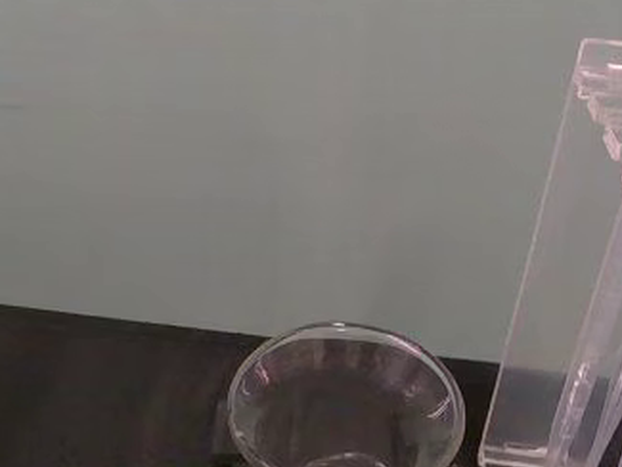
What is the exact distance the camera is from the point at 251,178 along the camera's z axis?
2.176ft

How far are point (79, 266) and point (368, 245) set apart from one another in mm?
286

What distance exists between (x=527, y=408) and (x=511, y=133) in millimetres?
332

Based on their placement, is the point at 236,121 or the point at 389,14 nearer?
the point at 389,14

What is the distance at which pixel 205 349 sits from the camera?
37.9cm

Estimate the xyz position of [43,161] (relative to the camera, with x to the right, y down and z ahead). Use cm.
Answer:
(-24.2, -6.5, 67.2)

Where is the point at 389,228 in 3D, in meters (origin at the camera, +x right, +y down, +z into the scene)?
(0.070, -0.005, 0.683)

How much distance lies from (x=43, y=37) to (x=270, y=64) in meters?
0.189

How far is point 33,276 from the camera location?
0.757m

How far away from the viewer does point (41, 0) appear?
58.2 centimetres

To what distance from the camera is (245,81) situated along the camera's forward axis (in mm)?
606

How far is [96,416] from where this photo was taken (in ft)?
1.117

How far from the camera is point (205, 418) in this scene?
345 millimetres

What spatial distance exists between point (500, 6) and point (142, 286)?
430 mm

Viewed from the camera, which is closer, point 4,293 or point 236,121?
point 236,121

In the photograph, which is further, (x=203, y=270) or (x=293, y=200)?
(x=203, y=270)

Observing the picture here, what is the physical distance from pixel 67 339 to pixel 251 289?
372 millimetres

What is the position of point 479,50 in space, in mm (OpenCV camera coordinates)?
(129, -140, 569)

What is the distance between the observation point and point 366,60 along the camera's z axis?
1.917 feet

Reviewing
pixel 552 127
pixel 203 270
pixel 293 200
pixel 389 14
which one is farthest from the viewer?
pixel 203 270

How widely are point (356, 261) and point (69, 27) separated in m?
0.327

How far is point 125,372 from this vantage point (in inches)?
14.33

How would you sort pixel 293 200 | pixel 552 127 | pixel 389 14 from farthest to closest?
pixel 293 200, pixel 552 127, pixel 389 14
